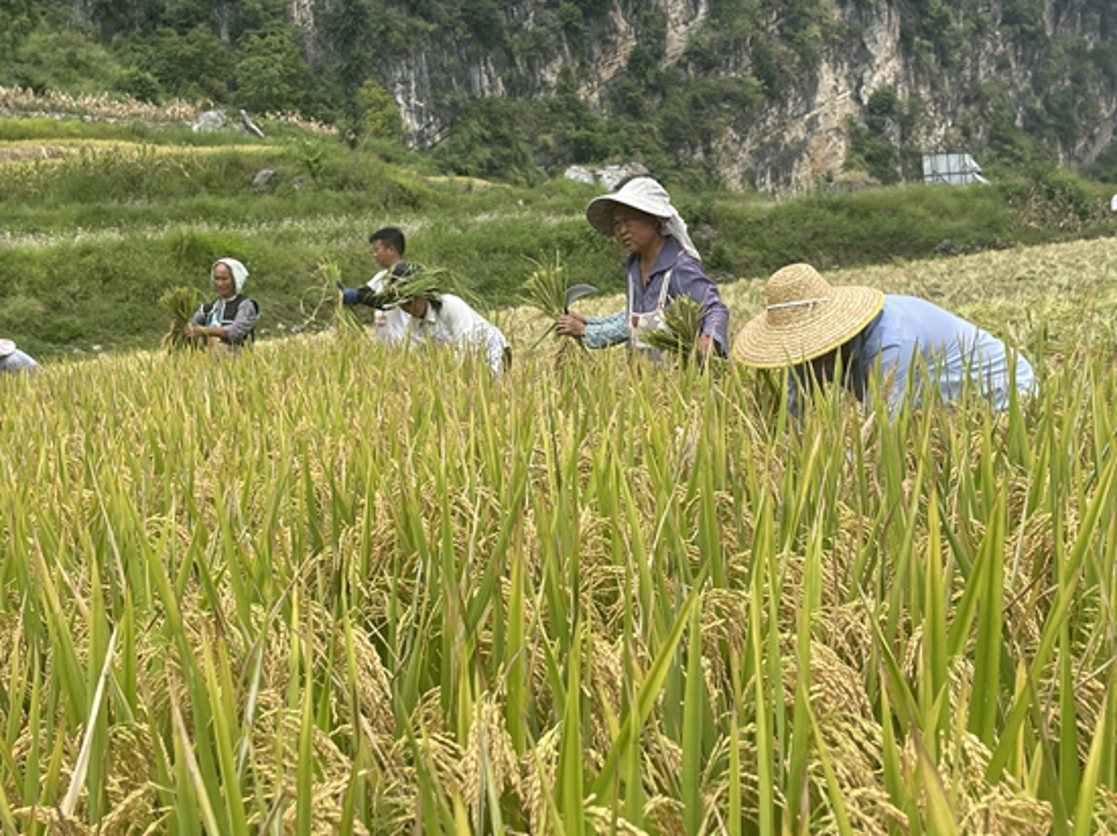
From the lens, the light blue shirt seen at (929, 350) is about 4.36 meters away.
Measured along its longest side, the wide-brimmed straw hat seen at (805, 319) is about 0.42 meters.
